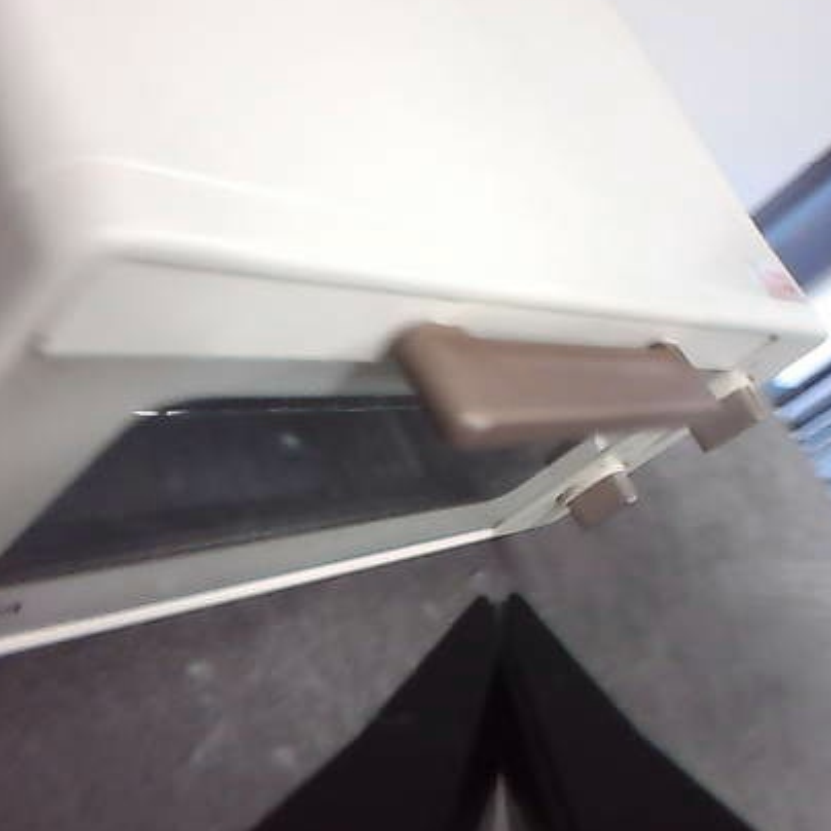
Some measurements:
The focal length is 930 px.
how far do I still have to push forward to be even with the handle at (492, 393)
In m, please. Something like 0.083 m.
